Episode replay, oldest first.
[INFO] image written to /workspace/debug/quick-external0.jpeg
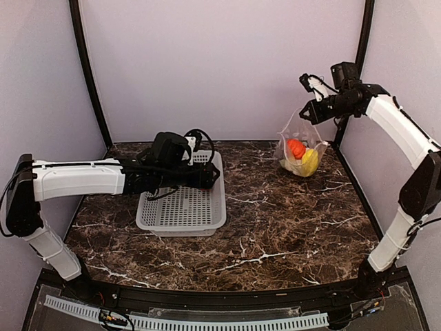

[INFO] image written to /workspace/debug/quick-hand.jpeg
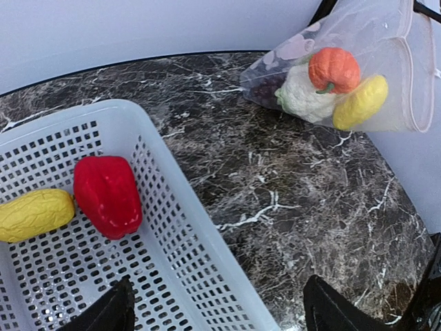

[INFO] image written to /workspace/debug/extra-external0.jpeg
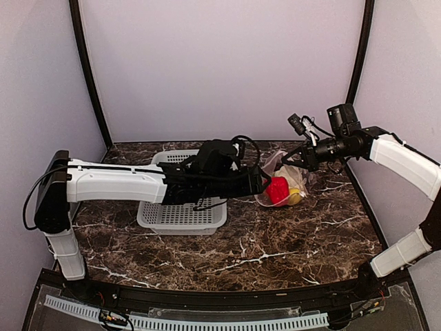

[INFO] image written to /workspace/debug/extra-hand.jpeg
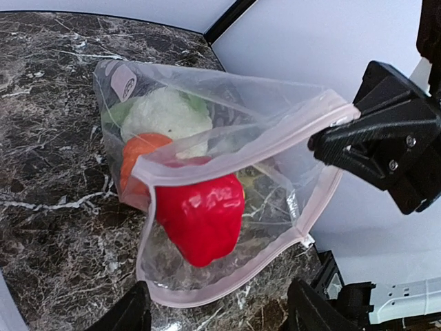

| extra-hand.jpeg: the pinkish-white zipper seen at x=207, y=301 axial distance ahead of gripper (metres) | 0.035 |
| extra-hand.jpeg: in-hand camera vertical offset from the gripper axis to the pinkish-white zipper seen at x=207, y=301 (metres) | 0.062 down |
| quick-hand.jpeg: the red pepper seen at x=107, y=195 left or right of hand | left |
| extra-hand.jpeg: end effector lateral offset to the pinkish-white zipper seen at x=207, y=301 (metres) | 0.008 left |
